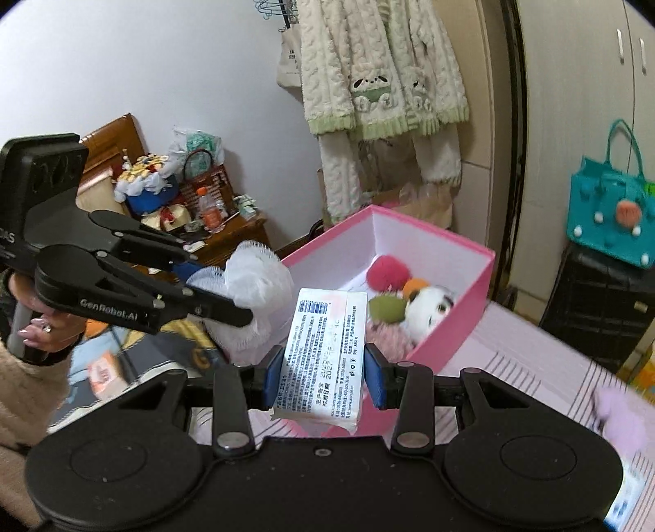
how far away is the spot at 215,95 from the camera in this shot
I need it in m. 1.062 m
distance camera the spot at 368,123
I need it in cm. 78.9 cm
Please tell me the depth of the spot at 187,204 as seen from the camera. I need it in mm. 1089 mm
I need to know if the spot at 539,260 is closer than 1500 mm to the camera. Yep
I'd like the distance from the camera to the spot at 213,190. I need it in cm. 104.3 cm
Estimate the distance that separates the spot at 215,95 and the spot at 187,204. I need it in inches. 19.5 in
